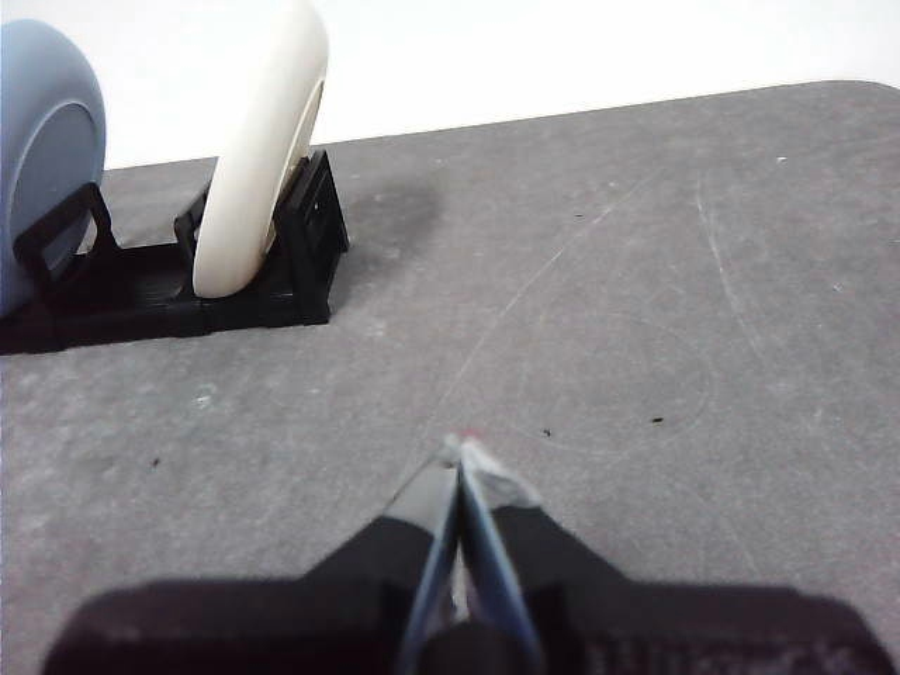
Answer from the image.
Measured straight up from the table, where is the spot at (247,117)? about 137 millimeters
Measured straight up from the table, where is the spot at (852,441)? about 0 millimeters
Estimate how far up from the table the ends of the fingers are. about 117 millimeters
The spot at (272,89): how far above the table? about 146 millimeters
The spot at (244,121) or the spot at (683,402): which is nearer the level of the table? the spot at (683,402)
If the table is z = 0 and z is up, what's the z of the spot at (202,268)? about 59 millimeters
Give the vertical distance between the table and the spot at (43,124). about 134 millimeters
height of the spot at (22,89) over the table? about 157 millimeters
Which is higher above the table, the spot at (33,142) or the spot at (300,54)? the spot at (300,54)
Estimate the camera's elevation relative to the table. about 213 millimeters
